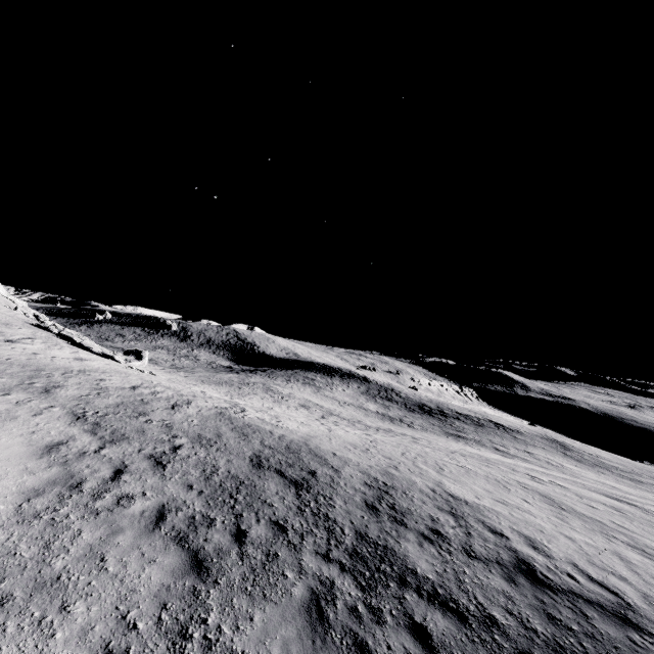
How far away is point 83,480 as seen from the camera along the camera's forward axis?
8133 mm

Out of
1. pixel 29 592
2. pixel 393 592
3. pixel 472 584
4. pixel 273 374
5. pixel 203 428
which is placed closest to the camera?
pixel 29 592

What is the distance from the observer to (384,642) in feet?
18.8

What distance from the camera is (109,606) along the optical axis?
5289 millimetres

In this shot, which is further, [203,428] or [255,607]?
[203,428]

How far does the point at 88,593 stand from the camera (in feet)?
17.8

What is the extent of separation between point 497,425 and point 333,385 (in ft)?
105

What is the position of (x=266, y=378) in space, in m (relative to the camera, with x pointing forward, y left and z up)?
(62.53, 11.63, -9.87)

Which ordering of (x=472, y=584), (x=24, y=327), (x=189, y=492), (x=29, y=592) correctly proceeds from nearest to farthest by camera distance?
(x=29, y=592), (x=472, y=584), (x=189, y=492), (x=24, y=327)

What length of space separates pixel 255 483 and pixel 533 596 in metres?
7.35

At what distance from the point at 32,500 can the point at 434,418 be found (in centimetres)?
5839

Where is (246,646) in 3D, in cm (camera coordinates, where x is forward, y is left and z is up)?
(517, 127, -505)

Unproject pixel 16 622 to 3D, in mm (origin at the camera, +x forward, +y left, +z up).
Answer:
(4723, 4479, -4273)

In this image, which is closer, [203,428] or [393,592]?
[393,592]

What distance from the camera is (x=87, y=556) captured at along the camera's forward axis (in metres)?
6.08

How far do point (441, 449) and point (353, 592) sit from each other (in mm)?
20533

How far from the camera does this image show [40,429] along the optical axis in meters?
9.77

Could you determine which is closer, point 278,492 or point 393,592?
point 393,592

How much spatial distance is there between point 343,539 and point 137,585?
452 cm

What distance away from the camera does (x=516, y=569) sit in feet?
27.0

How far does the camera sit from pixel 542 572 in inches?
327

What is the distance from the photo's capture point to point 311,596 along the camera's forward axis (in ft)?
20.7

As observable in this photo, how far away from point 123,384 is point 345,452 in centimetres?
1145
